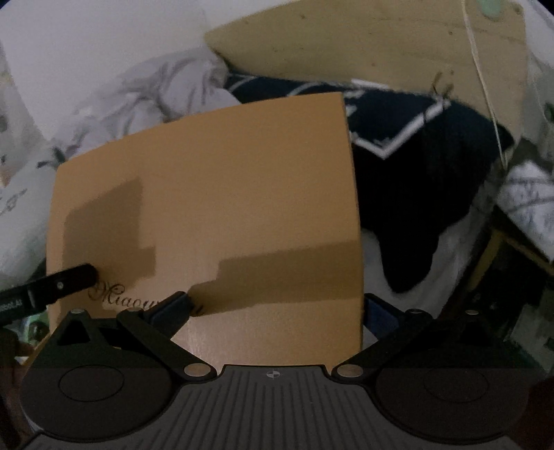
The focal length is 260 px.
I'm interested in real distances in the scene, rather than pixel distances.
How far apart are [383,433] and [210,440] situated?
0.03 meters

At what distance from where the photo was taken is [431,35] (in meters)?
0.36

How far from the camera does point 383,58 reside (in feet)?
1.68

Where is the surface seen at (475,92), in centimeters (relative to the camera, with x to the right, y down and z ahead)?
(42.6, -30.1, 36.9)

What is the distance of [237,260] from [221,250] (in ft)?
0.04

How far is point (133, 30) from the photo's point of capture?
2.800ft

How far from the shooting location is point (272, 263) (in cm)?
13.7

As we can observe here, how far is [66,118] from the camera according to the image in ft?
2.87

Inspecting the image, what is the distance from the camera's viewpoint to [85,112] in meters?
0.77

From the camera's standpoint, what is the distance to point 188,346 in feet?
0.41

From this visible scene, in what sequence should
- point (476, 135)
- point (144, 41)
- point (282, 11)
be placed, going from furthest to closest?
point (144, 41), point (282, 11), point (476, 135)

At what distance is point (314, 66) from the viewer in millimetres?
721

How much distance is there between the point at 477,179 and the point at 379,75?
44.8 cm

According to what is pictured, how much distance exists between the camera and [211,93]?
813mm

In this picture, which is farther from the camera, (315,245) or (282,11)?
(282,11)

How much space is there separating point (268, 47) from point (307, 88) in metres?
0.42

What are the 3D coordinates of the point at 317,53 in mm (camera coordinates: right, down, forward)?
(131, -566, 673)

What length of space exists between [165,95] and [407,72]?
840mm

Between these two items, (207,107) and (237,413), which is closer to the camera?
(237,413)

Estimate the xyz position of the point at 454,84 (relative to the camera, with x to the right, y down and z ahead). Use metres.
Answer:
(0.394, -0.327, 0.402)

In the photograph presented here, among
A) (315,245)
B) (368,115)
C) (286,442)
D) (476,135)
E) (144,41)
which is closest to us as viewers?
(286,442)

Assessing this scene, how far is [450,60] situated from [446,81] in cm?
5.5

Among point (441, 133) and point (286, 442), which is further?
point (441, 133)
